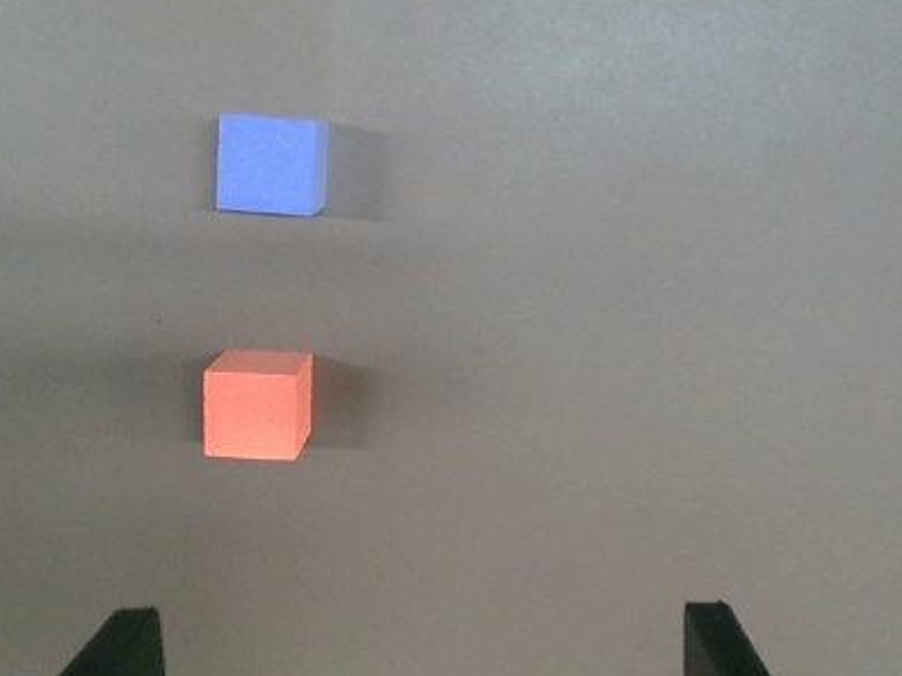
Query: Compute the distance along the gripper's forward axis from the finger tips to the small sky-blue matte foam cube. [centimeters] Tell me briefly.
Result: It's 40 cm.
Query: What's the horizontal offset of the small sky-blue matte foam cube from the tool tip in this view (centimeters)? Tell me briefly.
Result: Just about 12 cm left.
